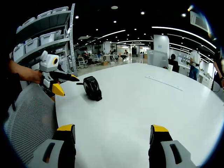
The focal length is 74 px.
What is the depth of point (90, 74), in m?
0.626
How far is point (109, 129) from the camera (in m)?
0.177
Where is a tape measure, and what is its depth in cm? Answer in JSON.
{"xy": [92, 88], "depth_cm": 27.8}
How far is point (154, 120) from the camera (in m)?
0.185
